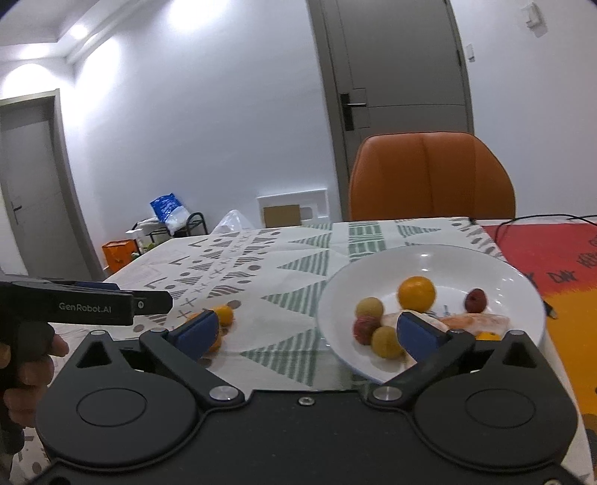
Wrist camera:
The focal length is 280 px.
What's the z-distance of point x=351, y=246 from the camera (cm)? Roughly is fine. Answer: 42
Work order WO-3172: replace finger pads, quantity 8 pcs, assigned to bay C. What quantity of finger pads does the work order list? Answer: The work order lists 8 pcs of finger pads.
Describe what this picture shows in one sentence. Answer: An open black gripper faces a table with a patterned cloth and a white plate of fruit-like items, while a hand holds another device at the left and a brown chair stands behind the table.
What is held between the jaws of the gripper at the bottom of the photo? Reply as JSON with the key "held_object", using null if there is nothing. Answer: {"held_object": null}
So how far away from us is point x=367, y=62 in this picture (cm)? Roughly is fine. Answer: 136
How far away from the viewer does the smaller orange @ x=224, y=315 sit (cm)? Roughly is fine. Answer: 29
